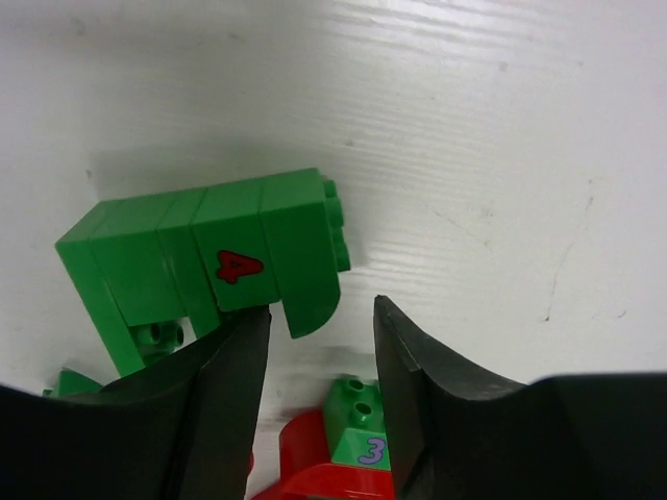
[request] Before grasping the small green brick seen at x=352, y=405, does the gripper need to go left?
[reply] no
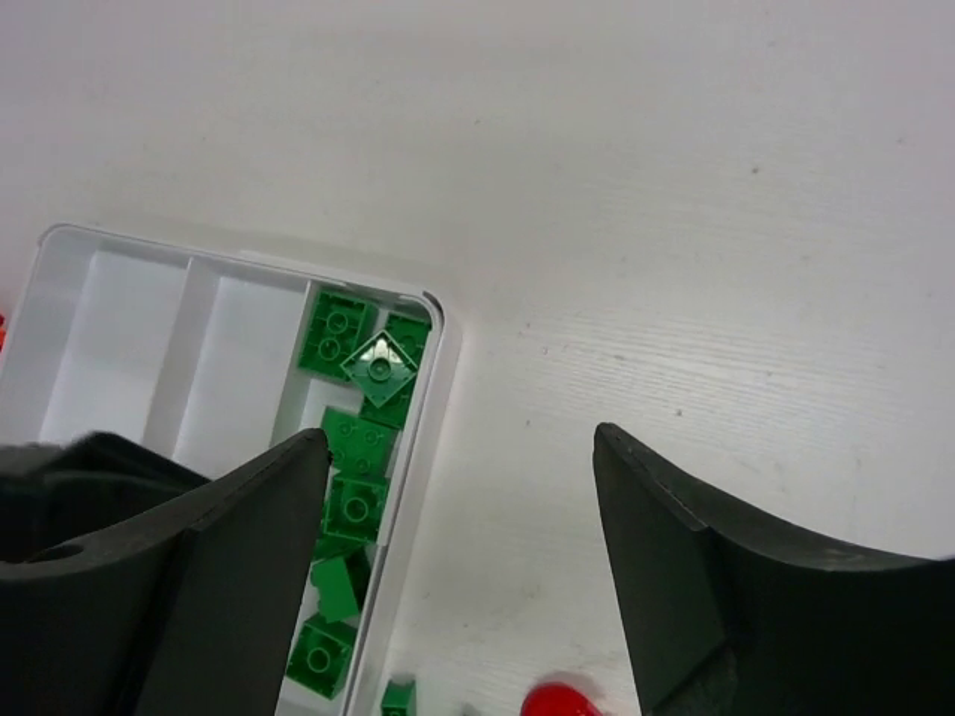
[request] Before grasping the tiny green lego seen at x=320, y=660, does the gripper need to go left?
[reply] yes
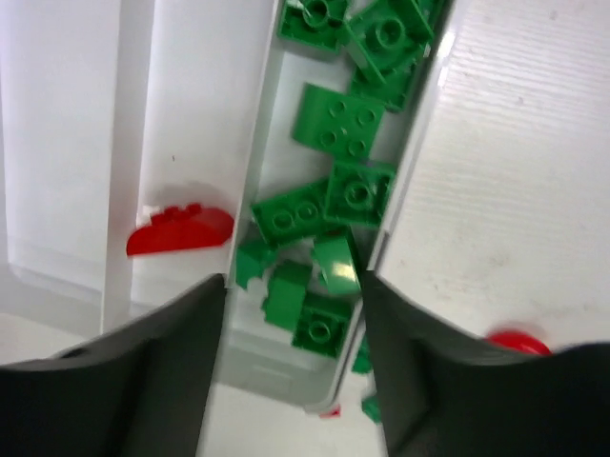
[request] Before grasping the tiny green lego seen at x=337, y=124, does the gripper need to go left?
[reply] no
